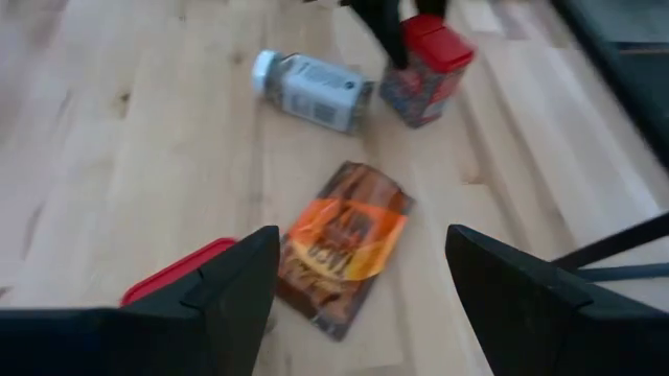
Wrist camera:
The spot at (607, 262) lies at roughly 29.3 cm from the camera.
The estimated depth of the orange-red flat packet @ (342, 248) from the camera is 25.9 cm.
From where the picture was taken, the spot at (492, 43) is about 42.6 cm away.
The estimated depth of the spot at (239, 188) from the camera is 29.0 cm.
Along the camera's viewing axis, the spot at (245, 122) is 32.4 cm out.
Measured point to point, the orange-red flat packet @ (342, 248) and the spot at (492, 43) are 34.2 cm apart.
